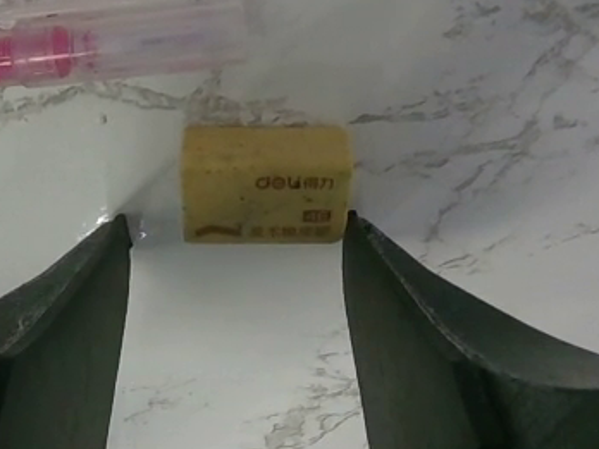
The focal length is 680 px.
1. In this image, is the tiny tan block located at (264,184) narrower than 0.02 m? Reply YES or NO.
NO
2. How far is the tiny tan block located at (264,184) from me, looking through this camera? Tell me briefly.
The depth of the tiny tan block located at (264,184) is 13.0 cm.
